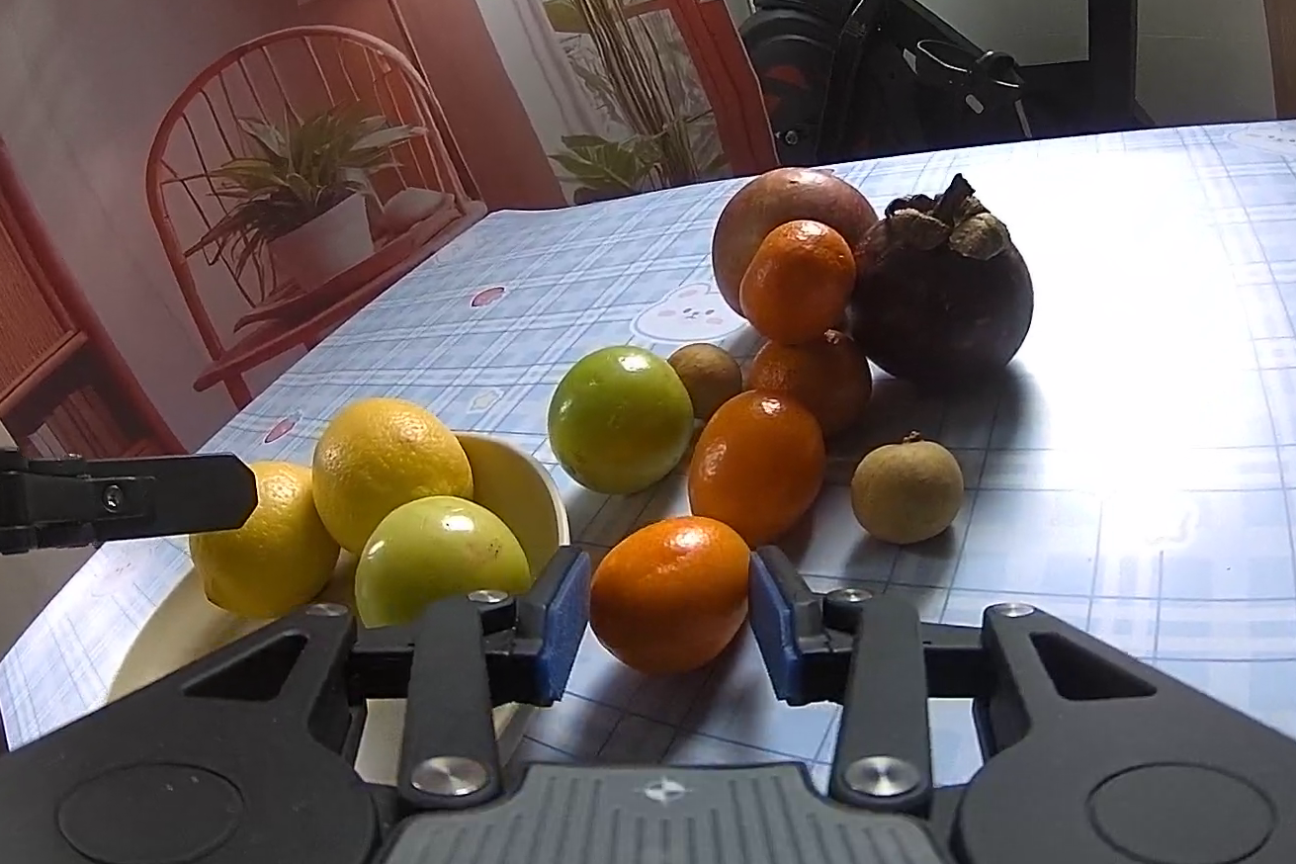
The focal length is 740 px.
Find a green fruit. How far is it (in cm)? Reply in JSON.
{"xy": [622, 423], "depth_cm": 21.9}
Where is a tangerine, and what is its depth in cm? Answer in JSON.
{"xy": [666, 606], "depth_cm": 13.5}
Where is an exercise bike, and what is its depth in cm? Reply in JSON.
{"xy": [858, 71], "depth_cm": 105.1}
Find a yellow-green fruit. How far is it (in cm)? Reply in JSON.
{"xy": [907, 490], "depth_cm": 16.8}
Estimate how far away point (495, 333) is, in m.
0.408
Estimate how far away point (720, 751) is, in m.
0.149
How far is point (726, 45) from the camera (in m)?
1.087
